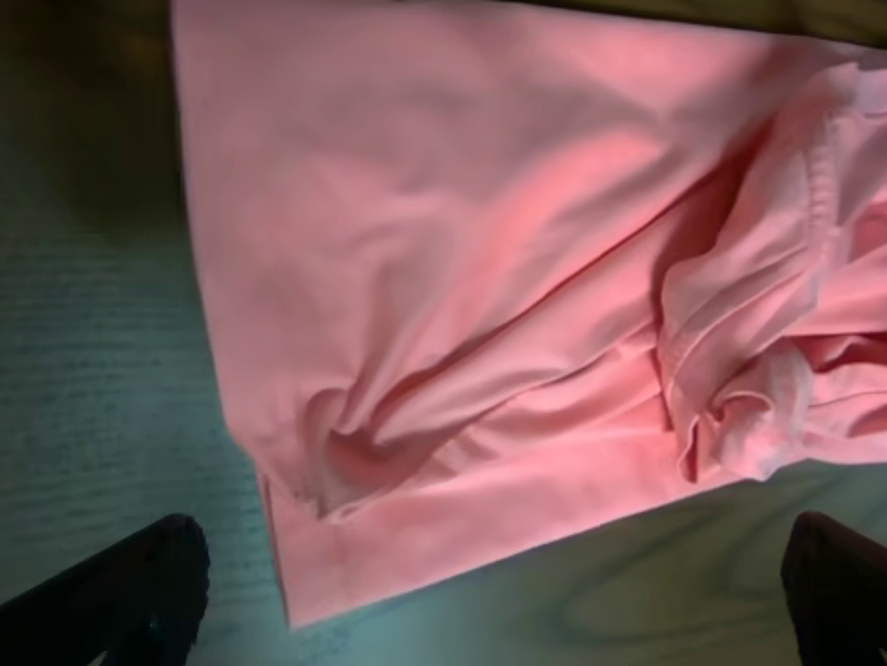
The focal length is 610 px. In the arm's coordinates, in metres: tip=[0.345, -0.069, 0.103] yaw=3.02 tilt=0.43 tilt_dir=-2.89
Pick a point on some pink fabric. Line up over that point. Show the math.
Pink fabric: at (627, 259)
Where the gripper would land: (356, 354)
Gap right in the picture ~ 0.092 m
Gap up in the picture ~ 0.022 m
Picture right, in the arm's axes = (cos(yaw), sin(yaw)) = (cos(3.02), sin(3.02)) = (-0.993, 0.121)
Picture up, in the arm's axes = (-sin(yaw), cos(yaw)) = (-0.121, -0.993)
Move = gap right * picture right + gap up * picture up = 0.092 * (-0.993, 0.121) + 0.022 * (-0.121, -0.993) = (-0.094, -0.011) m
Goal = tip + move = (0.345, -0.069) + (-0.094, -0.011) = (0.251, -0.080) m
Distance to move = sqrt((-0.094)**2 + (-0.011)**2) = 0.095 m
Already lined up (within 0.02 m)? 0.095 >= 0.02, so no
